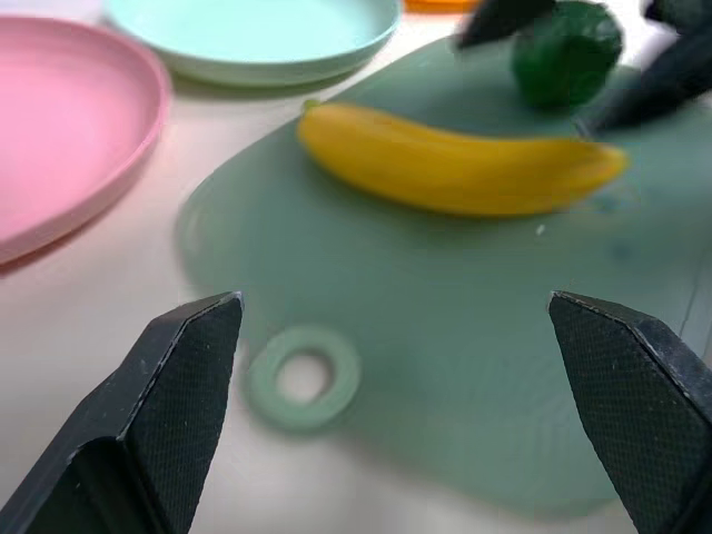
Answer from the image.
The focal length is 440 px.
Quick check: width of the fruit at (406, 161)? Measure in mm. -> 36 mm
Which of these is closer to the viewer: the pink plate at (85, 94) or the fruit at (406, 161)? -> the fruit
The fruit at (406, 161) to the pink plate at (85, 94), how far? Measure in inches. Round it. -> 8 in
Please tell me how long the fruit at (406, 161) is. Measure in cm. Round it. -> 13 cm
